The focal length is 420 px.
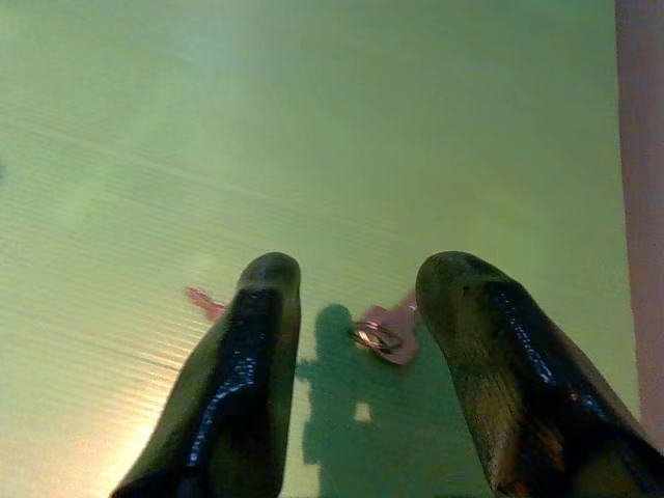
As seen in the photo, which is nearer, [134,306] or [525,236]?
[134,306]

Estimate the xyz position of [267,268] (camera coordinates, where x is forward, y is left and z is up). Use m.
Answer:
(0.085, 0.013, -0.005)

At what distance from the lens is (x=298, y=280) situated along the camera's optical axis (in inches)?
3.85

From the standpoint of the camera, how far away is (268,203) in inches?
7.14

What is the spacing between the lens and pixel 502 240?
189mm

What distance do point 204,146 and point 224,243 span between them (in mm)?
50

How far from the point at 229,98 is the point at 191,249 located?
0.272 feet

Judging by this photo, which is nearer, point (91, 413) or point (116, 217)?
point (91, 413)

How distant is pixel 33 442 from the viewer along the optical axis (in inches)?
5.20

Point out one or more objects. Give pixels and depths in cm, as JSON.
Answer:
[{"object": "keys", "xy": [385, 329], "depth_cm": 15.9}]

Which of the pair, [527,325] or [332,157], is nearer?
[527,325]

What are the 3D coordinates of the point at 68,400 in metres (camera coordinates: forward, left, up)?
(0.138, 0.088, -0.052)

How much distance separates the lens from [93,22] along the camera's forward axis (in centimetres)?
21.6

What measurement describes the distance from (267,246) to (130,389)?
71 mm

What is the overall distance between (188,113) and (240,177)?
0.145ft

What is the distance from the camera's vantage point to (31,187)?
6.76 inches

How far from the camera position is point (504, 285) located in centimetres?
7.4

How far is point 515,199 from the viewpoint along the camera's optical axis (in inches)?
7.86
